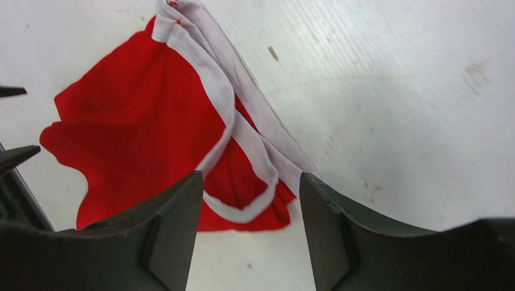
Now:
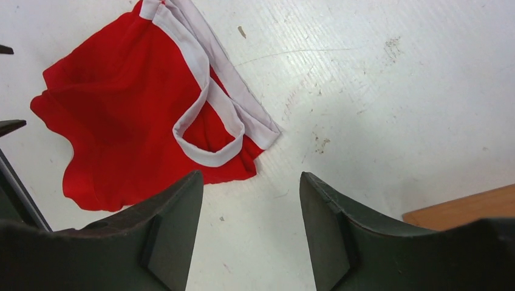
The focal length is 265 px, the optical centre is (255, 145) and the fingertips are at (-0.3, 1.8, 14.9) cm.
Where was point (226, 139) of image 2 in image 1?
[256, 184]
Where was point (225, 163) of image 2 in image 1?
[254, 213]
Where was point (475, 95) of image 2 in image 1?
out of view
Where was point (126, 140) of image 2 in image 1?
[142, 177]
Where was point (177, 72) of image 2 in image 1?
[197, 103]
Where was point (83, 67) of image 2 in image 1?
[94, 95]
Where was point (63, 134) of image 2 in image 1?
[76, 167]
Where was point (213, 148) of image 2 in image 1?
[240, 195]
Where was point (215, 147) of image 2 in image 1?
[243, 193]
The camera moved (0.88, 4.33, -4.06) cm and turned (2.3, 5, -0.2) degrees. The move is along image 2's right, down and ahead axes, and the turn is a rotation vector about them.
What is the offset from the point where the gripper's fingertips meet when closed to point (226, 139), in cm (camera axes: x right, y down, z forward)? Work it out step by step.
Match in image 1: (256, 184)
Lens distortion: small
Without the rotation = (256, 184) rotated by (-2.3, -5, 0.2) degrees = (233, 195)
Disparity in y = 195 - 139 = 56 px
Pixels from centre = 195 - 145 = 50 px
Depth = (focal length × move down - pixels from centre × move ahead) / disparity = (265 × 4.33 - 50 × (-4.06)) / 56 = (1147.45 - (-203)) / 56 = 1350.45 / 56 = 24.1 cm
Right of the camera = (x - centre x) × depth / focal length = (226 - 255) × 24.1 / 265 = -2.6 cm
Down from the camera = (y - centre y) × depth / focal length = (139 - 145) × 24.1 / 265 = -0.5 cm
From the fingertips = (right, down, depth) - fingertips = (-2.6, -0.5, 24.1) - (-0.3, 1.8, 14.9) = (-2.3, -2.3, 9.2) cm
Between the fingers? no
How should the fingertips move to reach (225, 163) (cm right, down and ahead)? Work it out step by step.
Match in image 1: (254, 213)
Lens distortion: small
Without the rotation = (254, 213) rotated by (-2.3, -5, 0.2) degrees = (230, 225)
Disparity in y = 225 - 163 = 62 px
Pixels from centre = 225 - 145 = 80 px
Depth = (focal length × move down - pixels from centre × move ahead) / disparity = (265 × 4.33 - 80 × (-4.06)) / 62 = (1147.45 - (-324.8)) / 62 = 1472.25 / 62 = 23.7 cm
Right of the camera = (x - centre x) × depth / focal length = (225 - 255) × 23.7 / 265 = -2.7 cm
Down from the camera = (y - centre y) × depth / focal length = (163 - 145) × 23.7 / 265 = 1.6 cm
From the fingertips = (right, down, depth) - fingertips = (-2.7, 1.6, 23.7) - (-0.3, 1.8, 14.9) = (-2.4, -0.2, 8.8) cm
Between the fingers? no
